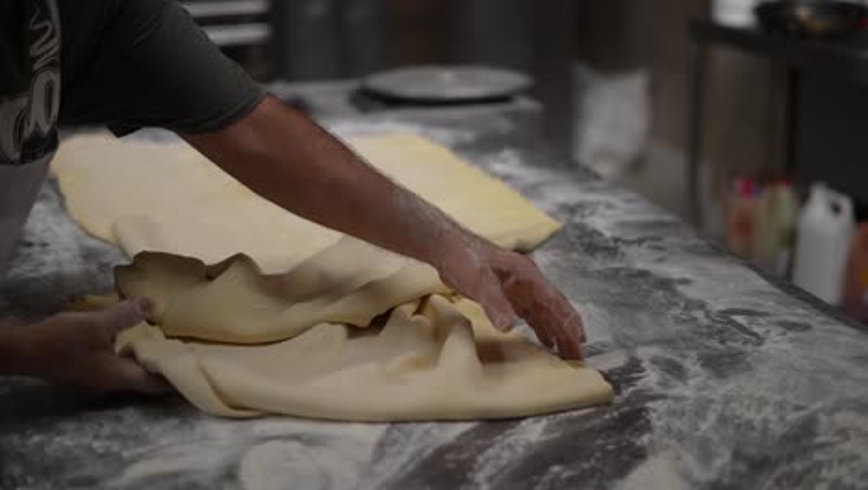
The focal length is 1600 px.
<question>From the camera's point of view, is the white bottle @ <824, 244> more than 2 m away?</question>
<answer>yes</answer>
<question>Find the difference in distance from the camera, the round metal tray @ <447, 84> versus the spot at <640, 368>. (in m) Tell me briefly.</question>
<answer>The round metal tray @ <447, 84> is 1.54 m farther back.</answer>
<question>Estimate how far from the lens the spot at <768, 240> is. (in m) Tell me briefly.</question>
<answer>Close to 3.52 m.</answer>
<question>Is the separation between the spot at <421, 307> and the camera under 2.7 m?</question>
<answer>yes</answer>
